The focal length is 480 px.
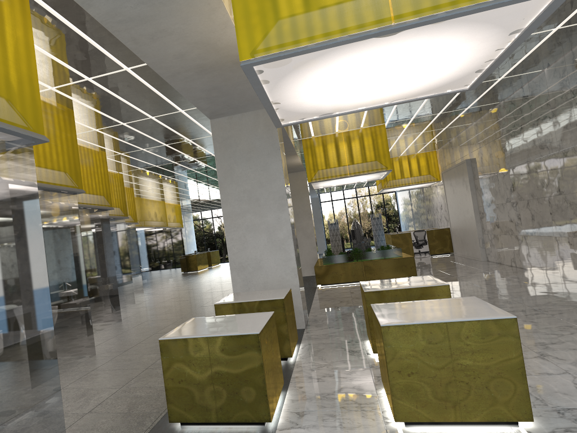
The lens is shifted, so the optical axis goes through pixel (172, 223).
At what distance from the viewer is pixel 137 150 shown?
17321 mm

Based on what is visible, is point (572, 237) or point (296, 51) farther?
point (572, 237)

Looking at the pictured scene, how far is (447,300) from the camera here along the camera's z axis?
6.23 m

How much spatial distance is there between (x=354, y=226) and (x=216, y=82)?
51.1ft

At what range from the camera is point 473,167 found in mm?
21169

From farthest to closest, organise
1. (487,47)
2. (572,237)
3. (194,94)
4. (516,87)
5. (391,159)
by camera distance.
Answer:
1. (391,159)
2. (516,87)
3. (572,237)
4. (194,94)
5. (487,47)

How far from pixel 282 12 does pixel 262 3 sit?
24cm

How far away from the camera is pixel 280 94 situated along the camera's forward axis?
6509 mm

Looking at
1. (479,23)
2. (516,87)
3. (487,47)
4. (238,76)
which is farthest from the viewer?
(516,87)

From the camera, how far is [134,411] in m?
6.96

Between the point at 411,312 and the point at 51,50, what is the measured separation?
6844 mm

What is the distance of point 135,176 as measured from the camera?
918 inches

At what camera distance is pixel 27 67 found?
615cm

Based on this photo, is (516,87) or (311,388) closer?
(311,388)

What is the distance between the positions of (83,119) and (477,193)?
17910 mm

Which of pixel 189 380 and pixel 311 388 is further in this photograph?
pixel 311 388

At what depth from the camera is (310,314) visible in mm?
13124

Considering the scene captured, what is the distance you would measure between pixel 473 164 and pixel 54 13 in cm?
2041

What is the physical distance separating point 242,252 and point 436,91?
5.76 m

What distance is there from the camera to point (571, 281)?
13305 mm

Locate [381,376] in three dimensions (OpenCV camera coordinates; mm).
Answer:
(3094, 2265, 7119)

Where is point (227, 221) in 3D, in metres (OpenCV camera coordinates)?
(1.40, -0.06, 11.98)

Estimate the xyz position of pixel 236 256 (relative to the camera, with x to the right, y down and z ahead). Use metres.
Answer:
(1.61, 0.82, 11.90)
